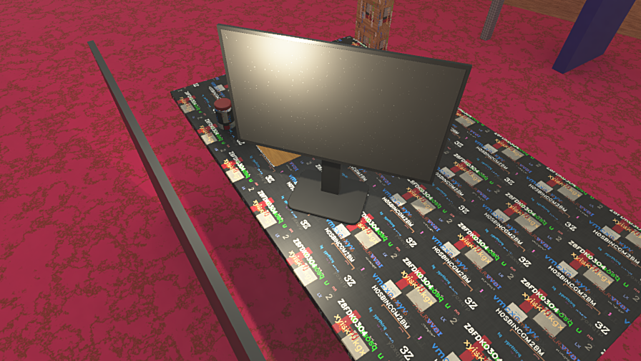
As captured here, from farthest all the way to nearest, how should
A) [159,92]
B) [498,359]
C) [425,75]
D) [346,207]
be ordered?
1. [159,92]
2. [346,207]
3. [498,359]
4. [425,75]

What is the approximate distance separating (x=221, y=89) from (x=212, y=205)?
0.674 meters

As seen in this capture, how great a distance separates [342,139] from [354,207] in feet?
0.773

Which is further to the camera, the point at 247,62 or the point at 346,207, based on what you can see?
the point at 346,207

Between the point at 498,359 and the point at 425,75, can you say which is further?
the point at 498,359

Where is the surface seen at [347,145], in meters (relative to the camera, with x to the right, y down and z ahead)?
(0.069, -0.089, 0.974)

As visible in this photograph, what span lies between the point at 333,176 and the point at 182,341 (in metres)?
0.953

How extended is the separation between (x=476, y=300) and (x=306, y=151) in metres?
0.571

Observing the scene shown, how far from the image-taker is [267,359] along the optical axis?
144.4 cm

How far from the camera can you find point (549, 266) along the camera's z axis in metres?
0.993

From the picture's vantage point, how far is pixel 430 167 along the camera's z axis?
941 millimetres

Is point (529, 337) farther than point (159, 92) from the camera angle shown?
No

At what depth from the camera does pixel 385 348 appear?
845 mm

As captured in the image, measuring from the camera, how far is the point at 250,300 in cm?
160.6

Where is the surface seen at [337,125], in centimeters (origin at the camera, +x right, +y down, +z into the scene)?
(4.2, -13.5, 93.8)

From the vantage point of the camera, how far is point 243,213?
1.922 meters

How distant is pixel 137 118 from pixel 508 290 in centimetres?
231.8

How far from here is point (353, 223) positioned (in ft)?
3.508

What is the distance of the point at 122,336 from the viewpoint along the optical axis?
4.912ft

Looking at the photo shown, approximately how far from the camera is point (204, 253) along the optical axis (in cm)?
70.7

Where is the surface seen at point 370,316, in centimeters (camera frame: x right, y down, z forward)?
(11.7, 32.1, 89.3)

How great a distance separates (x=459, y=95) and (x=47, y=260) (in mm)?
1873

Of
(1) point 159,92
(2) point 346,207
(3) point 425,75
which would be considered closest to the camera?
(3) point 425,75
